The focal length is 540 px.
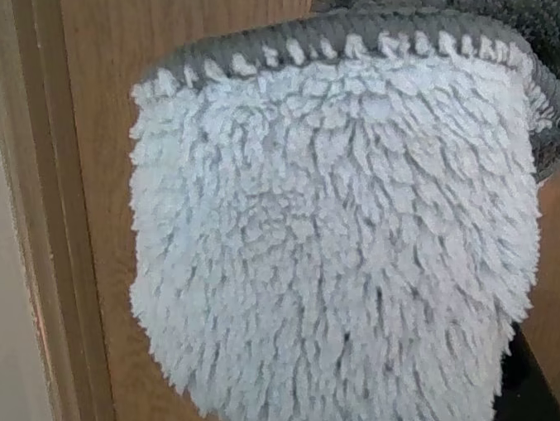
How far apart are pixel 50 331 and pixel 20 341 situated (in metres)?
0.026

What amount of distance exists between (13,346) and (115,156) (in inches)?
6.78

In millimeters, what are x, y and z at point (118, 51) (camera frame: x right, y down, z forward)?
(-125, -124, 462)

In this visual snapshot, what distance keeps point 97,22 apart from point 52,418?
342 millimetres

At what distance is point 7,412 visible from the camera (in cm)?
44.9

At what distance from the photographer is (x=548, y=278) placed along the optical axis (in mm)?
467

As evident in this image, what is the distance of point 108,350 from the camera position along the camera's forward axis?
56.2 cm

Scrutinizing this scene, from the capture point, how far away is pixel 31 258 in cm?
45.3

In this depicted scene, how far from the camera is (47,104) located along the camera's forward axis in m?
0.449

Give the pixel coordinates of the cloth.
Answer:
[329, 218]

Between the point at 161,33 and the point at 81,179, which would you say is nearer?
the point at 161,33

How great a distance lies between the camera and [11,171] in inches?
16.91

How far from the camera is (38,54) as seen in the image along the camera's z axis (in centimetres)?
43.6

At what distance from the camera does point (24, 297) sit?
459mm

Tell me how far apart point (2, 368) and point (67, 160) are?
0.170 metres

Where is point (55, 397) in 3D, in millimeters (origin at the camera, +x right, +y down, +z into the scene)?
(-196, 166, 499)
